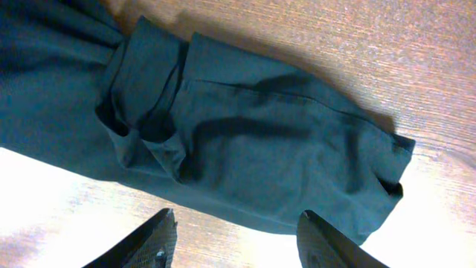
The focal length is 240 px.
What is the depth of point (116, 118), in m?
0.223
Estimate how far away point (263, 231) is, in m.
0.273
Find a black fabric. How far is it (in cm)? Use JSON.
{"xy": [194, 121], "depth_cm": 23.2}
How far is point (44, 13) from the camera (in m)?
0.209
